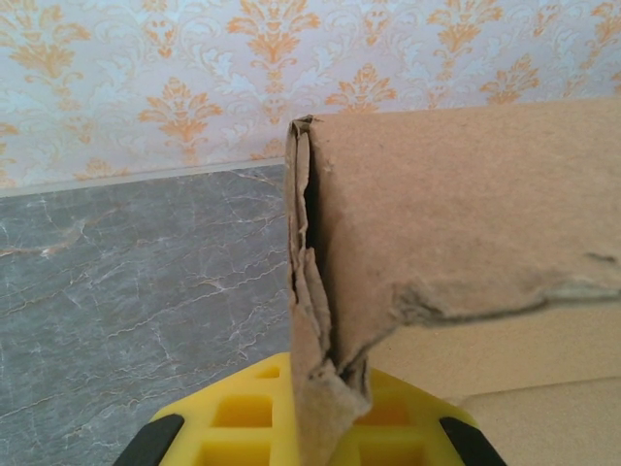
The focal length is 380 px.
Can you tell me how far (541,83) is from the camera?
0.345 metres

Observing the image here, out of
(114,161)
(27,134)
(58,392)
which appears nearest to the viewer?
(58,392)

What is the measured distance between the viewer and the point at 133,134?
288 mm

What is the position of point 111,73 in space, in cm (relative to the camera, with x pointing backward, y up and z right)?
(-24.8, 10.5, -12.8)

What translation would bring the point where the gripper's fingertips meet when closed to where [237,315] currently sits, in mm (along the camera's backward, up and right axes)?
(-139, -15, -43)

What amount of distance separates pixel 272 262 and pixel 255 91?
13.0 cm

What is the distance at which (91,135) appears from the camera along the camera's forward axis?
0.280 metres

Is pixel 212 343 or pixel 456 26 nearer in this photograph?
pixel 212 343

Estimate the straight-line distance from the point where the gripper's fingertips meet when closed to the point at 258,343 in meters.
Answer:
0.136

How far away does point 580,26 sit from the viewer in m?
0.308

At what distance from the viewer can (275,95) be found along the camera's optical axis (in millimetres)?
291

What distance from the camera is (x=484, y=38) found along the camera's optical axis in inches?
11.61

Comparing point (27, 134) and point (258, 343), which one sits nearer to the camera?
point (258, 343)

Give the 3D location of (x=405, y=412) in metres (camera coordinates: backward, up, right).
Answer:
(-0.066, -0.031, 0.017)

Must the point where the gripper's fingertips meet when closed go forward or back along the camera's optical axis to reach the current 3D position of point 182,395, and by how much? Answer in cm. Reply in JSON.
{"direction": "forward", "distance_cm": 11.0}

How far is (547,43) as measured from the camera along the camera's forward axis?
31.3 centimetres

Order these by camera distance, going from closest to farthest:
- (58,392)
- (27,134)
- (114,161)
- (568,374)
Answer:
(568,374) → (58,392) → (27,134) → (114,161)

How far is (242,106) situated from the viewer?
0.957 ft

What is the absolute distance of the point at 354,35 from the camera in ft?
0.881

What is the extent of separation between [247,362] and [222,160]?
0.591 feet

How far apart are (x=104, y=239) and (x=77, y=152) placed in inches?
3.22

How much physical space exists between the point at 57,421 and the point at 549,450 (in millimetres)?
241

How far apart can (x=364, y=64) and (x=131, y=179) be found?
0.198 metres

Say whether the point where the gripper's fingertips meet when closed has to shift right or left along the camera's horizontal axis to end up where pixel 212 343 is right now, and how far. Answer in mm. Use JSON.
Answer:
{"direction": "left", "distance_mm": 56}

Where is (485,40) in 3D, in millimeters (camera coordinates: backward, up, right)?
(-296, 152, 141)

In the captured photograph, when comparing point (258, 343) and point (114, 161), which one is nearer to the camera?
point (258, 343)

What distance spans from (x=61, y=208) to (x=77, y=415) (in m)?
0.146
